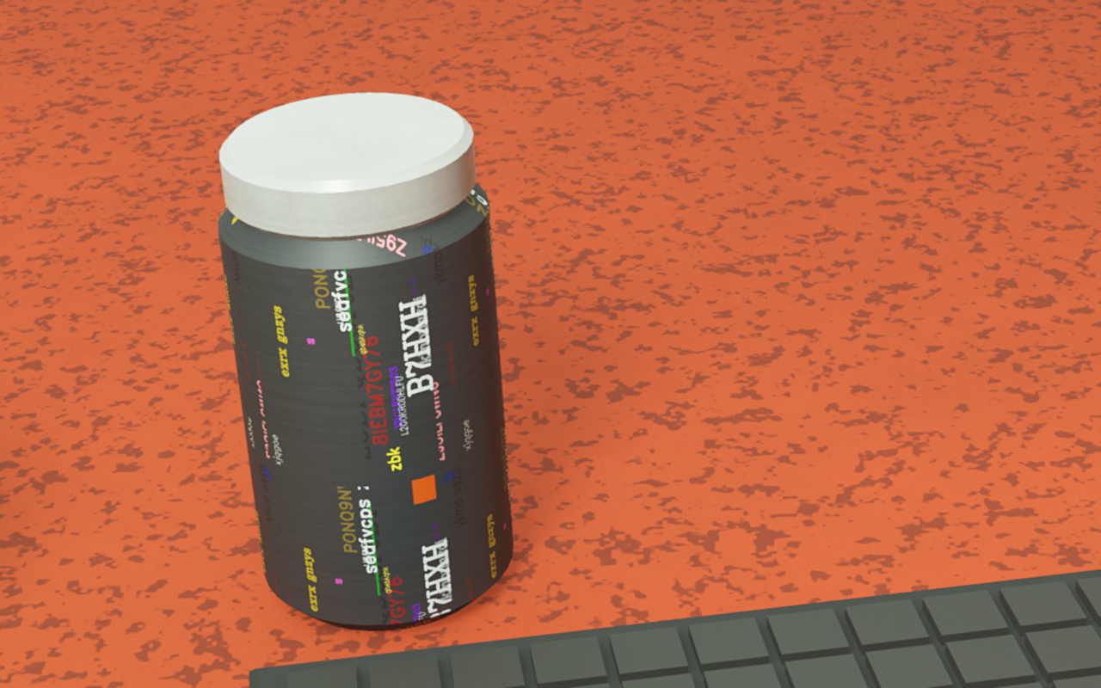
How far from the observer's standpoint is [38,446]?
0.638m

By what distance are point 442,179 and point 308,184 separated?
1.24 inches

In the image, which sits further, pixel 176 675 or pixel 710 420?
pixel 710 420

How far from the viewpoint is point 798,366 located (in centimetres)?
65.8

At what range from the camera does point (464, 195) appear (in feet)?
1.656

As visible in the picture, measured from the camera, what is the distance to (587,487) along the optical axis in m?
0.601

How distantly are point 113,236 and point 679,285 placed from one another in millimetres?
212

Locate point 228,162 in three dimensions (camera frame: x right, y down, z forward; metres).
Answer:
(-0.075, -0.043, 0.501)

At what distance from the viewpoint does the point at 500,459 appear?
54.0 centimetres

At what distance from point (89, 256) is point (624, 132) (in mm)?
215

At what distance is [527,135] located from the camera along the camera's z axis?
843 millimetres

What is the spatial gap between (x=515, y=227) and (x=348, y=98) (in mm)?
235

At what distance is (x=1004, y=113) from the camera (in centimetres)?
83.8

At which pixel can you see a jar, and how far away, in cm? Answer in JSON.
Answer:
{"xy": [367, 357], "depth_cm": 50.1}

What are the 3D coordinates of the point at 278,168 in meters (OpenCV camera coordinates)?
(-0.063, -0.041, 0.494)

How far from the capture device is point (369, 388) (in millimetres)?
504

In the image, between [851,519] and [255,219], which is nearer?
[255,219]

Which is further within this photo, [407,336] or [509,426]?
[509,426]
